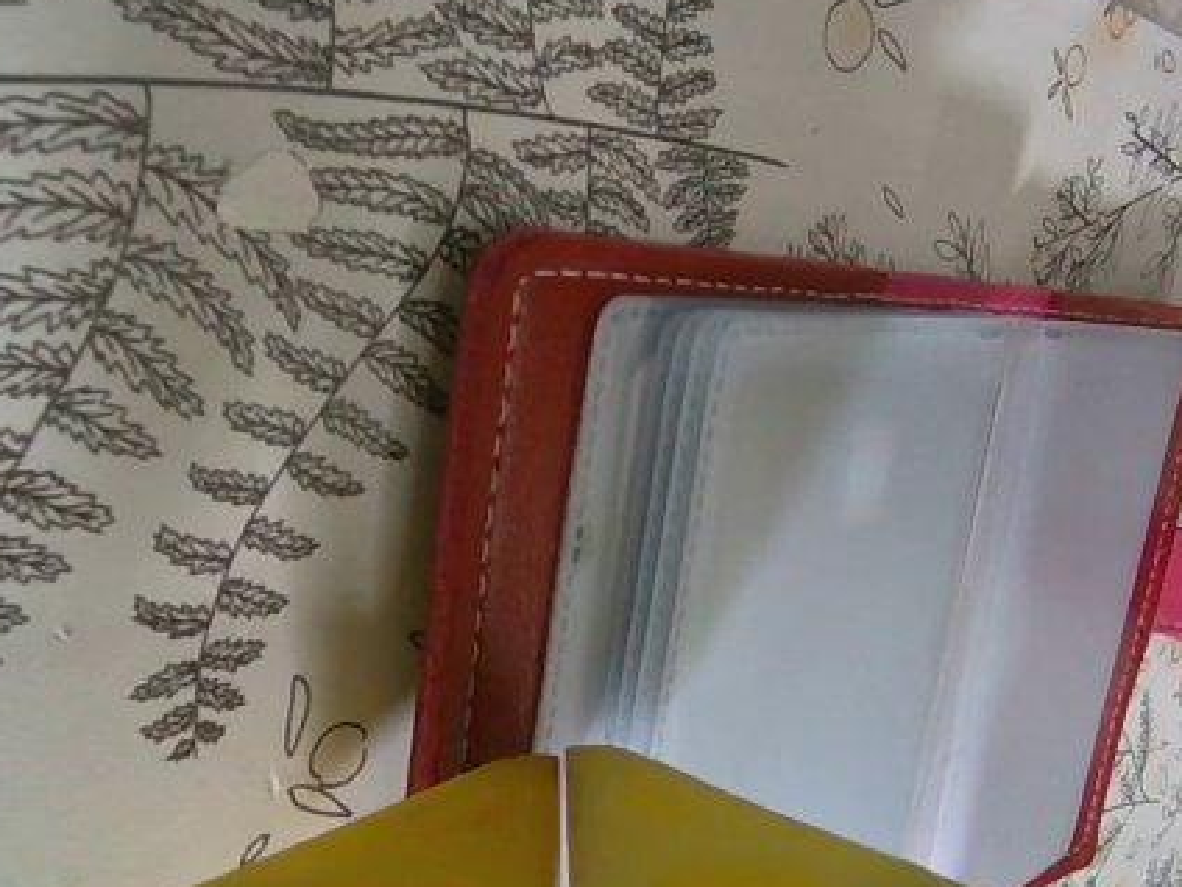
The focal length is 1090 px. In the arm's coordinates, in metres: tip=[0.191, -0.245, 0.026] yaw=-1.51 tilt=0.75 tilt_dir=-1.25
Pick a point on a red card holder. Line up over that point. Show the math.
Red card holder: pixel (545, 285)
Going straight down, the gripper lands at: (476, 743)
Gap right in the picture ~ 0.003 m
Gap up in the picture ~ 0.044 m
Picture right, in the arm's axes = (cos(yaw), sin(yaw)) = (cos(-1.51), sin(-1.51)) = (0.061, -0.998)
Picture up, in the arm's axes = (-sin(yaw), cos(yaw)) = (0.998, 0.061)
Move = gap right * picture right + gap up * picture up = 0.003 * (0.061, -0.998) + 0.044 * (0.998, 0.061) = (0.044, 0.000) m
Goal = tip + move = (0.191, -0.245) + (0.044, 0.000) = (0.235, -0.245) m
Distance to move = sqrt(0.044**2 + 0.000**2) = 0.044 m
Lined up already (within 0.02 m)? 0.044 >= 0.02, so no
